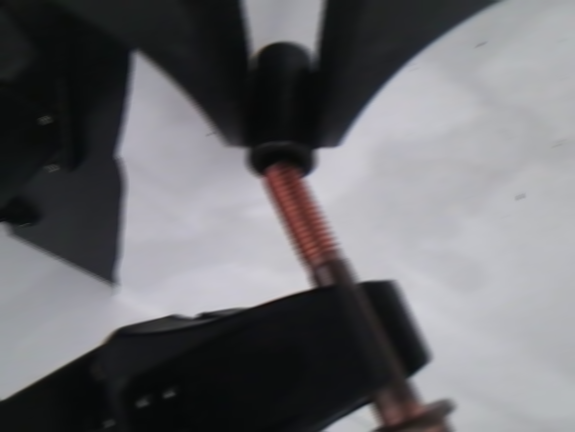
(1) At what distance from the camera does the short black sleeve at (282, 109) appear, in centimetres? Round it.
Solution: Somewhere near 10cm.
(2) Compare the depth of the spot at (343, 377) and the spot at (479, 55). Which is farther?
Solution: Looks like the spot at (479, 55).
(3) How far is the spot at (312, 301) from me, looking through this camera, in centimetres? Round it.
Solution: Somewhere near 9cm.
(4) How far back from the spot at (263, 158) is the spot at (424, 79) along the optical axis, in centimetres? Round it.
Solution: Estimated 14cm.
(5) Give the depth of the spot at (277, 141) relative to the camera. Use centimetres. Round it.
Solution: Estimated at 10cm.
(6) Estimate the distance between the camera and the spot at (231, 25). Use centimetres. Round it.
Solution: Looks like 9cm.
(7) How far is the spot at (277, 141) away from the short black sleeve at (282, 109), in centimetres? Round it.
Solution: It's about 1cm.
